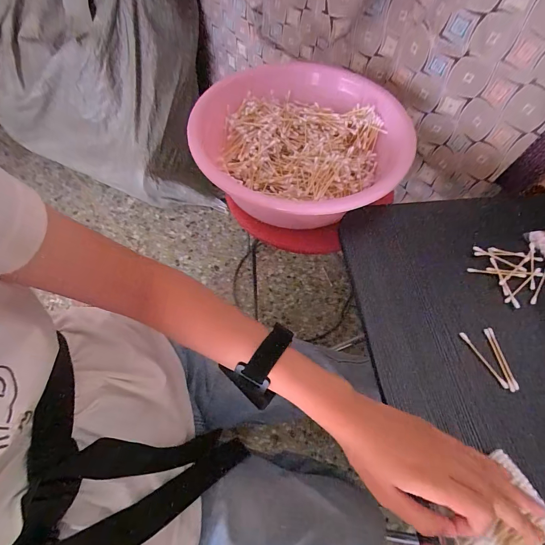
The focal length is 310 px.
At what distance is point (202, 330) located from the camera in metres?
0.302

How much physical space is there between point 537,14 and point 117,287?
2.100 feet

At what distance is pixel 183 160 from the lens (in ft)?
3.326

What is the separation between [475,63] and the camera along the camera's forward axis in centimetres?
51.1

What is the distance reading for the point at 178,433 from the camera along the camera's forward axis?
1.167 ft

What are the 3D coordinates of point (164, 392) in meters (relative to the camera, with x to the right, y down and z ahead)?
(-0.120, 0.133, 0.348)

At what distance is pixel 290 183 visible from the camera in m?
0.511

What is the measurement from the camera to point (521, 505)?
246mm

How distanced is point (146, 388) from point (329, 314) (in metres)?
0.653

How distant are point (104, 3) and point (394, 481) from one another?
1.040 m

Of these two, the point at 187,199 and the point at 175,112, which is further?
the point at 187,199

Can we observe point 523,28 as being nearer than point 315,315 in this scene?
Yes

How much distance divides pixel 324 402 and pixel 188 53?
985 mm

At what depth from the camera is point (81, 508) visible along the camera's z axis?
26.8 cm

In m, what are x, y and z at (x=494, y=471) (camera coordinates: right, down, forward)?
(0.183, 0.164, 0.260)

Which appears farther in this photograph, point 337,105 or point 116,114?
point 116,114

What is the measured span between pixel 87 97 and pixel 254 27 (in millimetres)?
472

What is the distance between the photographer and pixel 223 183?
0.421 m

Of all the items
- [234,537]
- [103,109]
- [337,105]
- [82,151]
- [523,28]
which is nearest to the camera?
[234,537]

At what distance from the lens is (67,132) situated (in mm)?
908

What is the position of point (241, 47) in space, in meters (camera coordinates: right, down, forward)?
(-0.087, -0.634, 0.884)

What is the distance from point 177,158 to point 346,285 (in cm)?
67.0

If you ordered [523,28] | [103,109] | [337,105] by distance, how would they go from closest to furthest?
[523,28], [337,105], [103,109]
